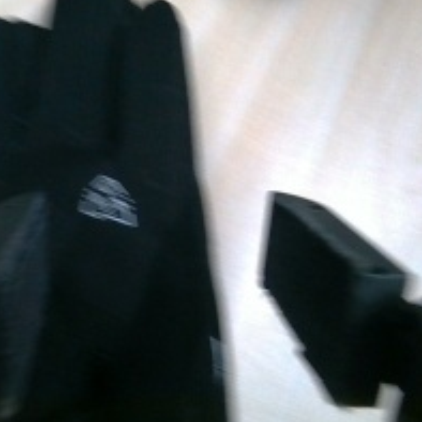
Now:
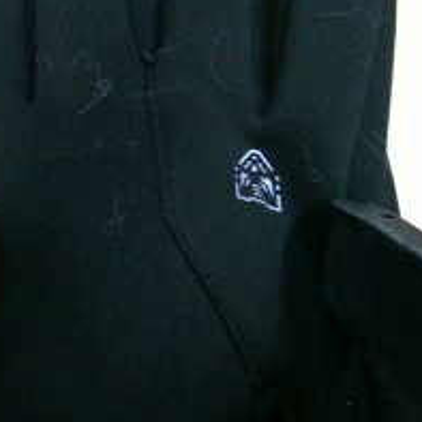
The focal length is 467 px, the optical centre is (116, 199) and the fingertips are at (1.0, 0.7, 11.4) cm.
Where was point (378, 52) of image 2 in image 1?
[182, 116]
